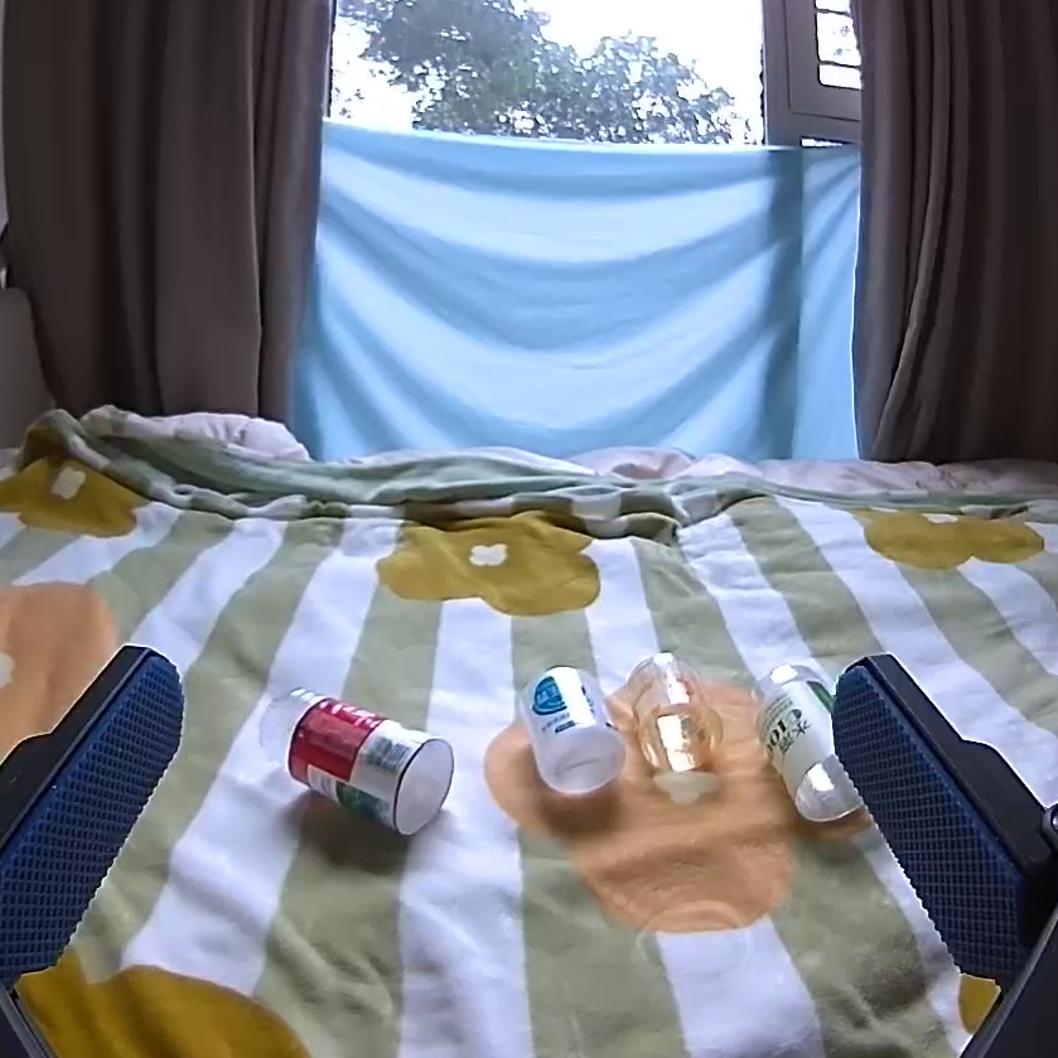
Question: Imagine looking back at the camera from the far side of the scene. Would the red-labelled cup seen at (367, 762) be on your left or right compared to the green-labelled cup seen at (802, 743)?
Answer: Right

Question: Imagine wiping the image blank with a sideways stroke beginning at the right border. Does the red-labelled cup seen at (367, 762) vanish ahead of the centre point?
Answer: No

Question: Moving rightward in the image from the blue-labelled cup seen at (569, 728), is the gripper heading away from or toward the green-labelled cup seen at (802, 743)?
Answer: Toward

